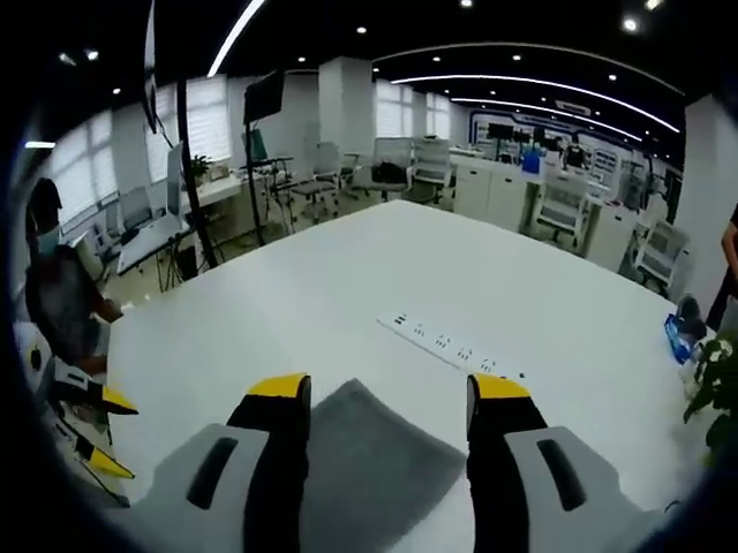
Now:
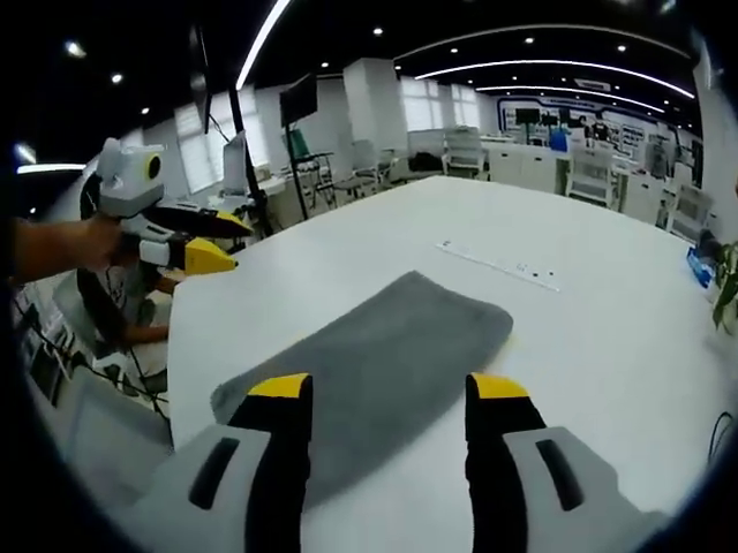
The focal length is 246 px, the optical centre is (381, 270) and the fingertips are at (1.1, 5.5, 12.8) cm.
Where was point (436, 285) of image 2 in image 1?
[380, 404]
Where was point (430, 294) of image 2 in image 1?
[374, 417]
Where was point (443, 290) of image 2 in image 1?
[388, 413]
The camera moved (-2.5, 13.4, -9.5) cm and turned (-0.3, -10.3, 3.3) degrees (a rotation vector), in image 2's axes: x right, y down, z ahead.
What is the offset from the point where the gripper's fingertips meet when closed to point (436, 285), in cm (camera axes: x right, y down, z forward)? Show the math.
Same point in image 1: (380, 404)
Lens distortion: too large to triangulate
Estimated depth ≈ 35.8 cm
Right of the camera ≈ 8.2 cm
Down from the camera ≈ 2.1 cm
Offset = (right, down, depth) − fingertips = (8.2, 2.1, 35.8) − (1.1, 5.5, 12.8) = (7.1, -3.4, 23.0) cm
Would the fingertips close on that exact spot? no
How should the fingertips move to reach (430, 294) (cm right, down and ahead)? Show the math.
Same point in image 1: (374, 417)
Lens distortion: too large to triangulate
Estimated depth ≈ 34.9 cm
Right of the camera = (x − centre x) × depth / focal length = (430 − 381) × 34.9 / 246 = 7.0 cm
Down from the camera = (y − centre y) × depth / focal length = (294 − 270) × 34.9 / 246 = 3.4 cm
Offset = (right, down, depth) − fingertips = (7.0, 3.4, 34.9) − (1.1, 5.5, 12.8) = (5.9, -2.1, 22.1) cm
Would the fingertips close on that exact spot? no
